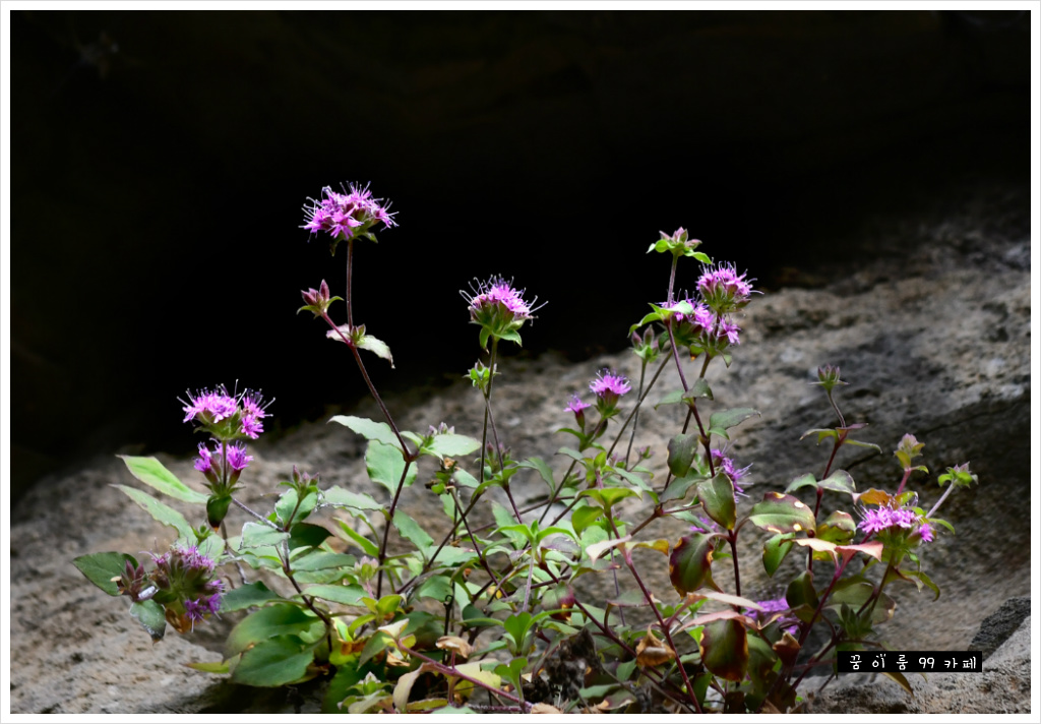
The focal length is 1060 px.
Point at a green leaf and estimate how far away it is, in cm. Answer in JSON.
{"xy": [269, 626], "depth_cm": 43.9}
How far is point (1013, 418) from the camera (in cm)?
53.6
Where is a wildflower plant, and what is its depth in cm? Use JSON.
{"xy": [544, 548], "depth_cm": 42.2}
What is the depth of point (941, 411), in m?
0.560
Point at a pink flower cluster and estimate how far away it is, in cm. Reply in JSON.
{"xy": [346, 213], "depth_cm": 41.5}
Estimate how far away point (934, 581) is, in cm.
50.7
